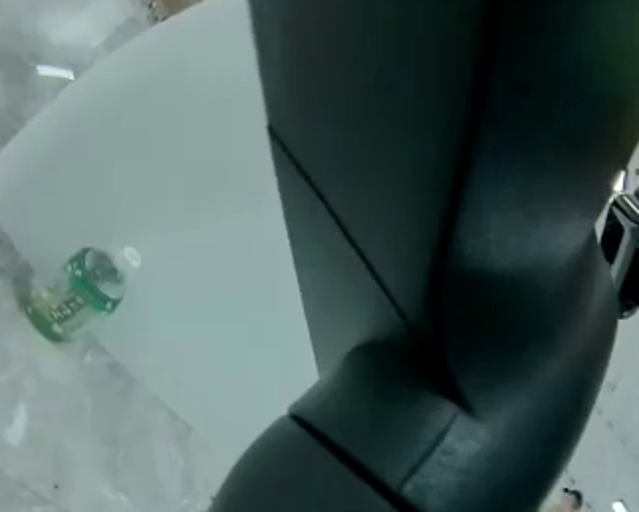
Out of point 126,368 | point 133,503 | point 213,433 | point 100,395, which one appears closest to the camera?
point 133,503

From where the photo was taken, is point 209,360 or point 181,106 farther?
point 209,360

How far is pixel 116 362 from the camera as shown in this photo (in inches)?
20.52

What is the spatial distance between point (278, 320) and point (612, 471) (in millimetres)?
4558

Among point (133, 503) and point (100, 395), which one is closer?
point (133, 503)

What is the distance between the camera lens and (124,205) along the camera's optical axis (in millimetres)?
429

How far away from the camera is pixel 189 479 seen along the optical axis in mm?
509

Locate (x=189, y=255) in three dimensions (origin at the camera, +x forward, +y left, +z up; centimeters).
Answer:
(47.2, 20.5, 0.8)

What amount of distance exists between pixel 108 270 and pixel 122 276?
0.094 ft

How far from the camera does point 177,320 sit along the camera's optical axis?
0.509m

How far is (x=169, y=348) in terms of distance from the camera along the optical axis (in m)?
0.527

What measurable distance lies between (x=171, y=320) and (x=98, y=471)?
285mm

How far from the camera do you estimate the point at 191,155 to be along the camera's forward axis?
422 millimetres

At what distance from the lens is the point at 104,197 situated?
42.0cm

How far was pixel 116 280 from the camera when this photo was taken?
1.411 ft

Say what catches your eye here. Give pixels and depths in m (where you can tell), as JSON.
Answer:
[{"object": "dark grey elbow", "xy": [443, 342]}, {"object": "green bottle", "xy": [76, 290], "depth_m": 0.378}, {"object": "white round platform", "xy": [167, 223], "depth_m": 0.449}]

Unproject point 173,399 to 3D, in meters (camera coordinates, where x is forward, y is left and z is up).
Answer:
(0.576, 0.330, -0.297)

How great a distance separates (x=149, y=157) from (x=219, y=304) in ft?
0.834
